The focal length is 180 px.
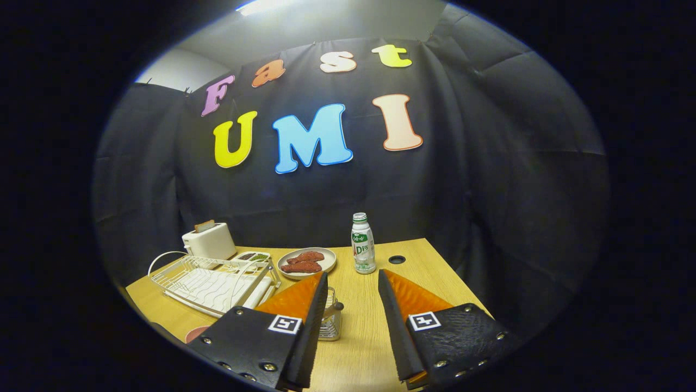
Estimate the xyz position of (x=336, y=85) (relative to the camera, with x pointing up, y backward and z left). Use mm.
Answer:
(606, -631, 73)

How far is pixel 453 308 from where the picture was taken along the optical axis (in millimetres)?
67

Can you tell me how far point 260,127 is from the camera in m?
0.679

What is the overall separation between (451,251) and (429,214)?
24.2 centimetres

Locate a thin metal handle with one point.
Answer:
(334, 307)

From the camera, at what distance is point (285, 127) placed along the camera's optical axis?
673mm

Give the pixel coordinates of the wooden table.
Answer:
[359,348]

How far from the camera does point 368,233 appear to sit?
0.445 meters

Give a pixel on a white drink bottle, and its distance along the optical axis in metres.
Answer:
[363,243], 0.444 metres

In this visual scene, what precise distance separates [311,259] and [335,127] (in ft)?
1.899

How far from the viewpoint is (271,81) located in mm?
640

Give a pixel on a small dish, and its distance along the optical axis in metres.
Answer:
(253,256), 0.605 metres

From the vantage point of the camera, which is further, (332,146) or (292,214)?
(292,214)

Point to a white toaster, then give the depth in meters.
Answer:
[207, 240], 0.491 meters

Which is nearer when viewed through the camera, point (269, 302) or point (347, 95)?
point (269, 302)

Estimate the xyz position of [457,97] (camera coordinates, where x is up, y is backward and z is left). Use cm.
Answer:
(53.6, -55.3, -46.2)

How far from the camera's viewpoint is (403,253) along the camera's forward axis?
0.572 metres

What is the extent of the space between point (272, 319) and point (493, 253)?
73.3cm

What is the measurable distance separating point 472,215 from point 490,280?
33.5cm

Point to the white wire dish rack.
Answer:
[209,283]

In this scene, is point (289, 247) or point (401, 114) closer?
point (401, 114)

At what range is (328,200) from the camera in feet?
2.306

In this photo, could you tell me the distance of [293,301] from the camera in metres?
0.092
